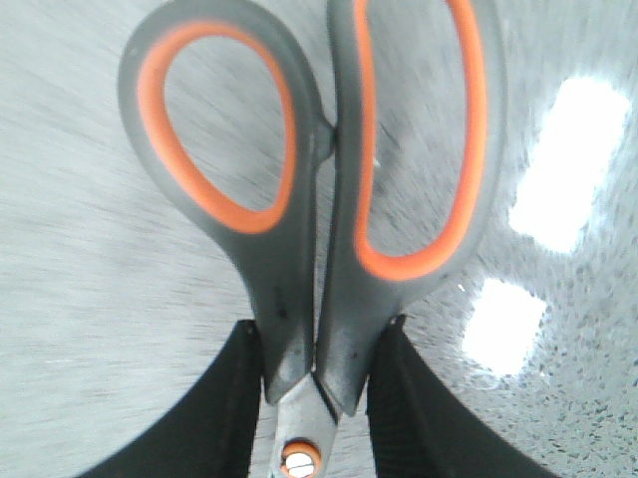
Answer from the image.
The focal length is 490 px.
Pixel (625,436) is how far from the camera?
Options: 38.9 cm | 19.5 cm | 4.9 cm | 9.8 cm
19.5 cm
what depth is pixel (145,82) at
Options: 9.3 cm | 4.3 cm
9.3 cm
how far behind pixel (200,224), depth-wise, is pixel (45,188)?
Options: 13.2 cm | 6.1 cm
13.2 cm
